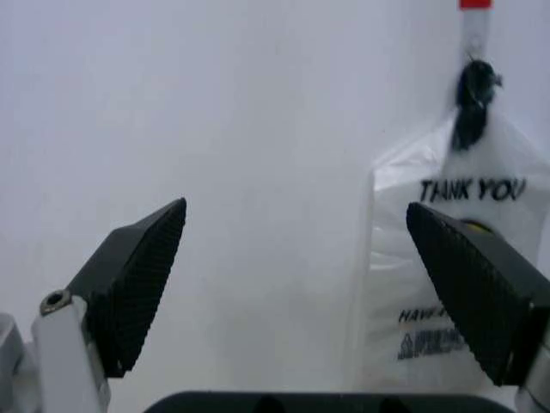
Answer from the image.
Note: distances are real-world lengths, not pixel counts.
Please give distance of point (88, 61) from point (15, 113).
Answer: 10.8 cm
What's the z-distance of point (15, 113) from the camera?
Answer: 36.0 cm
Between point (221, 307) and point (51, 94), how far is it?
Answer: 31.4 cm
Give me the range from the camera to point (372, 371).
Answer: 43.7 cm
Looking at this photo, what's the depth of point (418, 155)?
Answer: 40.0 cm
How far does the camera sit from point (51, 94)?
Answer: 36.0 cm
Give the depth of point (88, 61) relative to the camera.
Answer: 35.8 cm
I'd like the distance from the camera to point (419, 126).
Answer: 40.8 cm
